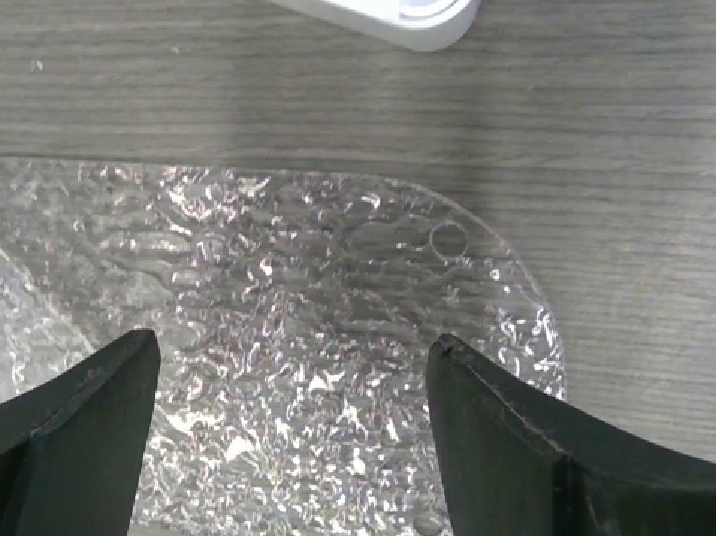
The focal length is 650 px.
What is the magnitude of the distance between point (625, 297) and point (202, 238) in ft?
0.384

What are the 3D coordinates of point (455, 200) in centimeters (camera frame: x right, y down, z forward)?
(2.5, -1.8, 17.6)

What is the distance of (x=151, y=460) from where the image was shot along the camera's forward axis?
20.5 centimetres

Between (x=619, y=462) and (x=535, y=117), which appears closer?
(x=619, y=462)

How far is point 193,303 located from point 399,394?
0.067m

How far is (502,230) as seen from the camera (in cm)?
17.5

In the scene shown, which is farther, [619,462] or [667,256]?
[667,256]

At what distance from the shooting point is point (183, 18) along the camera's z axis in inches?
6.98

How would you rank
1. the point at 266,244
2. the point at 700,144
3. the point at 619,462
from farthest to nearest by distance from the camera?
the point at 266,244, the point at 700,144, the point at 619,462

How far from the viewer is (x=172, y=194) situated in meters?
0.187

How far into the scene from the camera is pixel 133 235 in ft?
0.627

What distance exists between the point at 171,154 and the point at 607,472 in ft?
0.493

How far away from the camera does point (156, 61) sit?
181 millimetres

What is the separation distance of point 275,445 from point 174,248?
0.068m

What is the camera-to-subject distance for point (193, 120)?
0.599ft

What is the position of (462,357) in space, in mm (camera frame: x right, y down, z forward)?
(20, 17, 127)

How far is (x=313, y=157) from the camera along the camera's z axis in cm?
17.9

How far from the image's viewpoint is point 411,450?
0.190 metres

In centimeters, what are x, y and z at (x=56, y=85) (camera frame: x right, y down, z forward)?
(-9.1, -5.5, 18.7)

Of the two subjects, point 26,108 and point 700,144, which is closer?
point 700,144

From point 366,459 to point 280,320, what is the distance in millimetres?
49

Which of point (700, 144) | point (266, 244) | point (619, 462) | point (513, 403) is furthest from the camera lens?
point (266, 244)

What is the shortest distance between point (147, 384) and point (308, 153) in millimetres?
78
